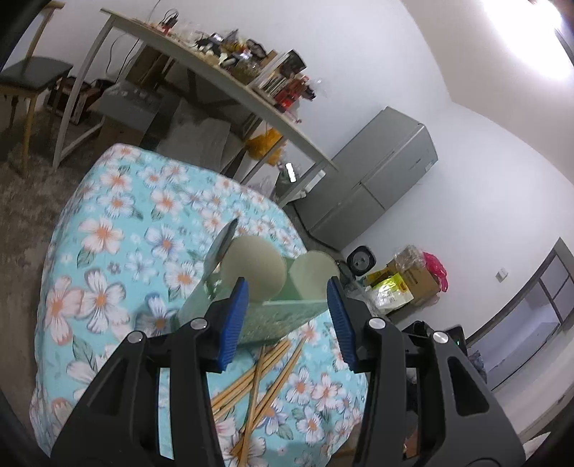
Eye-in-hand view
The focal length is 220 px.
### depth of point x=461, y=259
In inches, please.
Approximately 62.8 in.

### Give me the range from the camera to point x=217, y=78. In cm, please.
Approximately 58.6 cm.

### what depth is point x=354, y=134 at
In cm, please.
Approximately 228.0 cm.

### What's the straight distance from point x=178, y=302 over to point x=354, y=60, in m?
Approximately 2.416 m.

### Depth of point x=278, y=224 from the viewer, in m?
Approximately 0.636 m.

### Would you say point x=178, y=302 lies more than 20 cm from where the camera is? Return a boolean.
True

